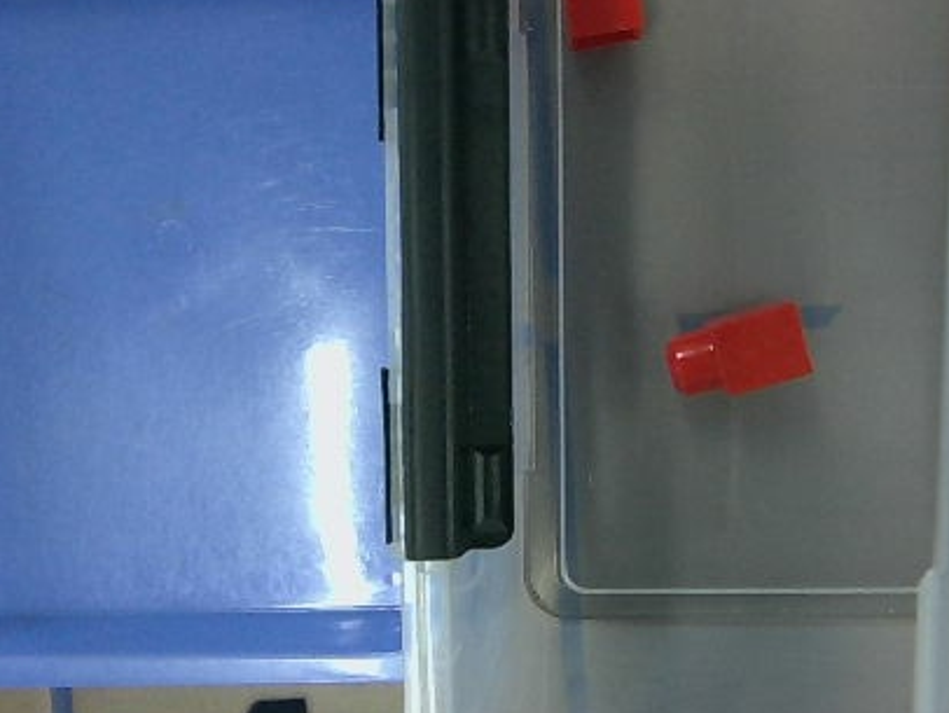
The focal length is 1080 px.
Operator: Give me the width of the red block at pixel 753,349, please. In m, please.
Robot: 0.032
Operator: Let me know the depth of the red block at pixel 753,349. In m, please.
Robot: 0.448
Operator: Can u tell how long the red block at pixel 753,349 is
In m, please.
Robot: 0.057
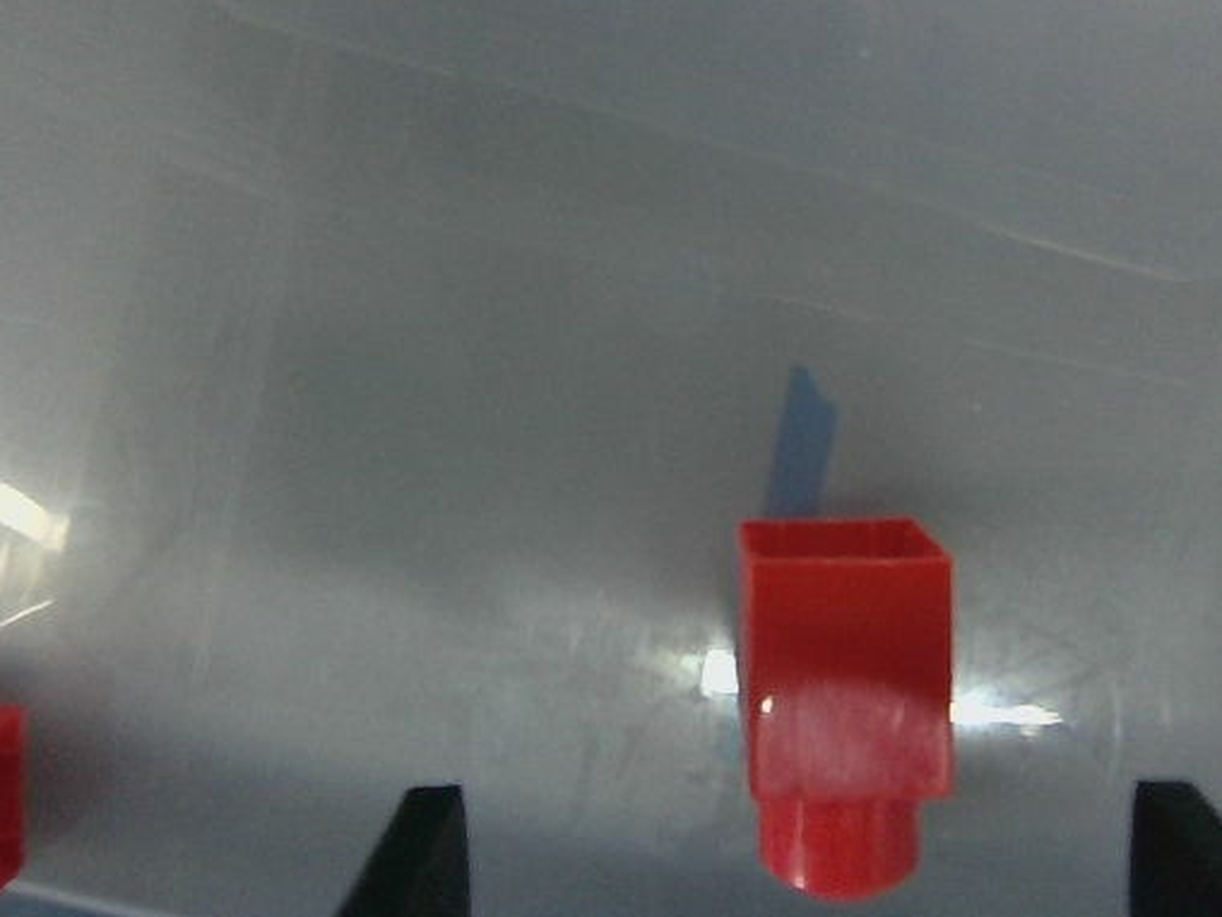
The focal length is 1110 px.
Operator: Let me know the depth of the red block at pixel 847,598. In m, please.
Robot: 0.167
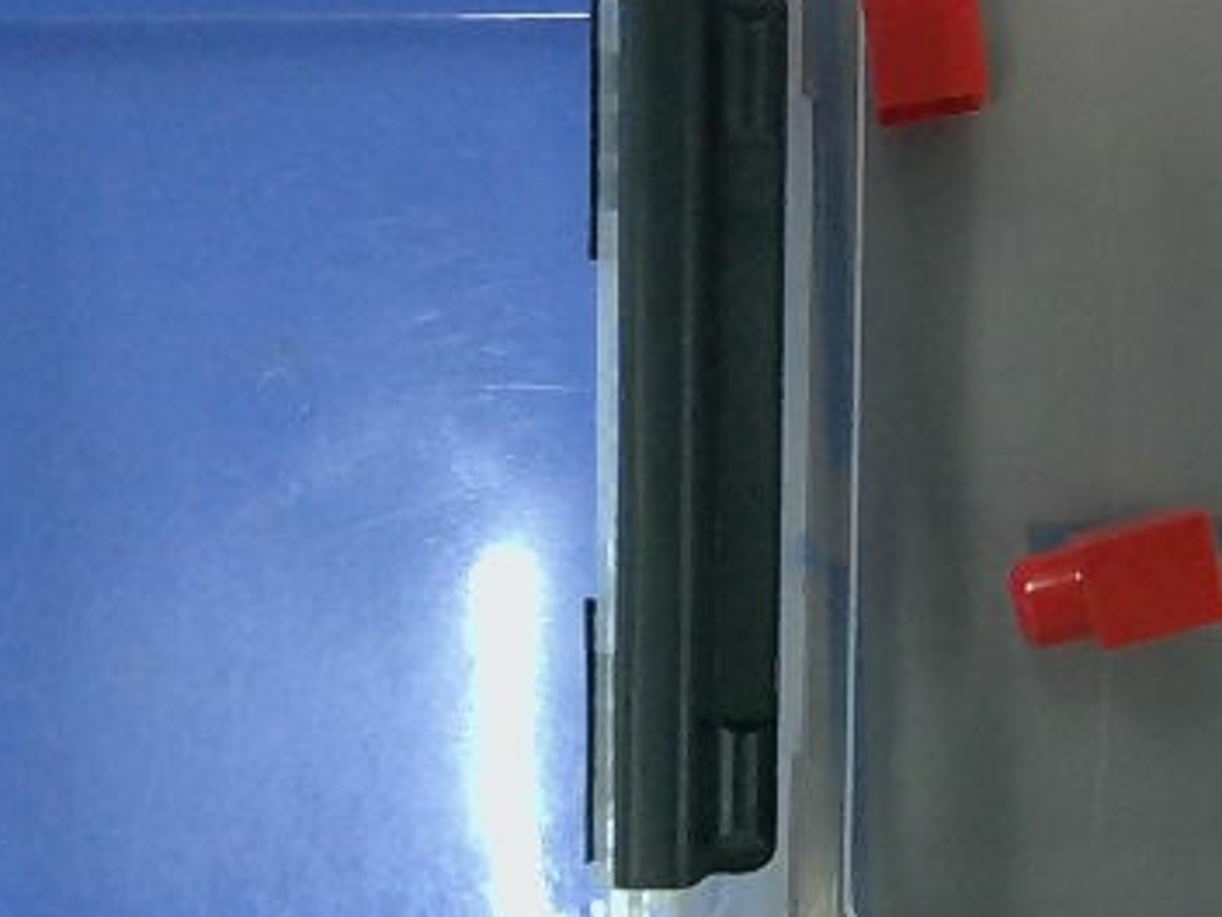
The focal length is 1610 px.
Operator: Let me know the depth of the red block at pixel 1133,581. In m, please.
Robot: 0.443
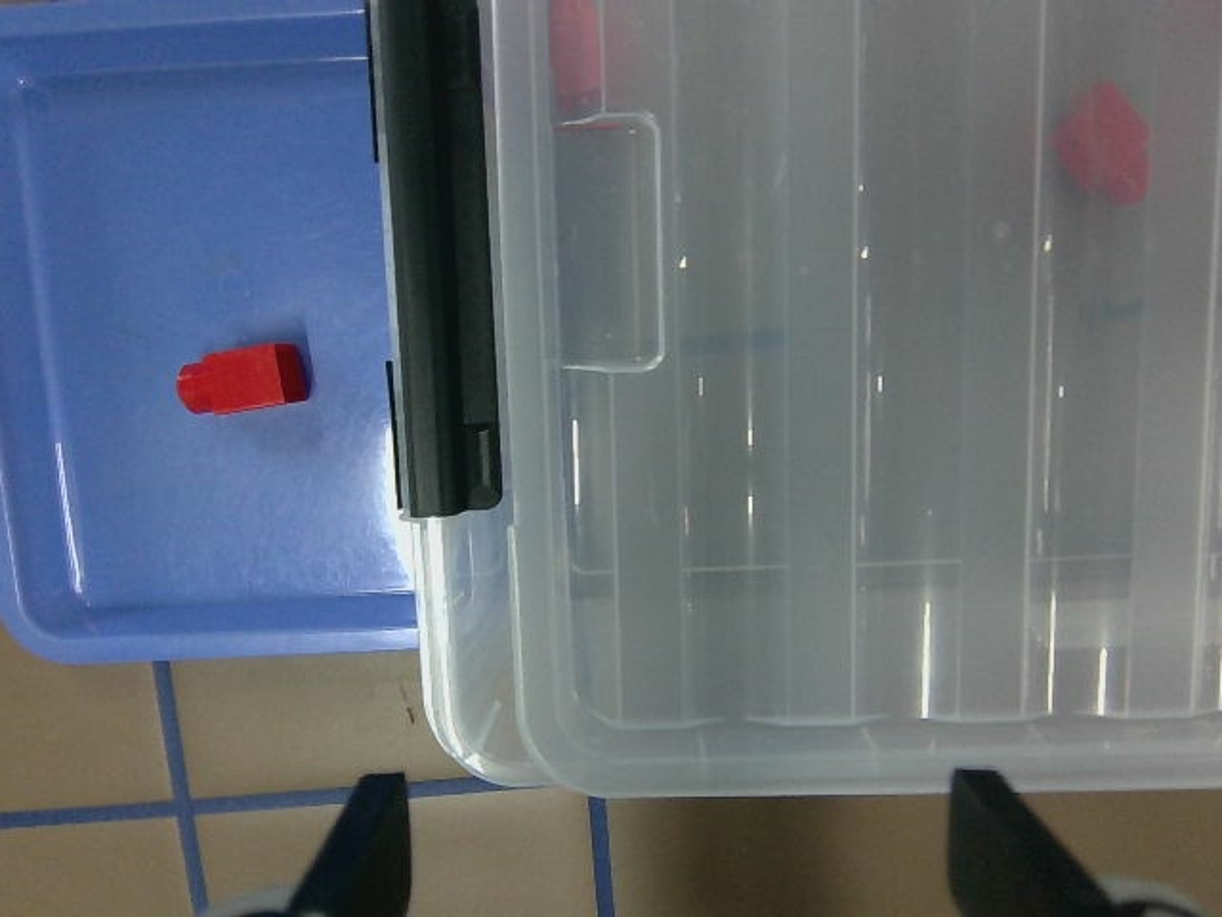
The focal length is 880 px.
Operator: Let me know the depth of the red block at pixel 264,373. In m, please.
Robot: 0.450
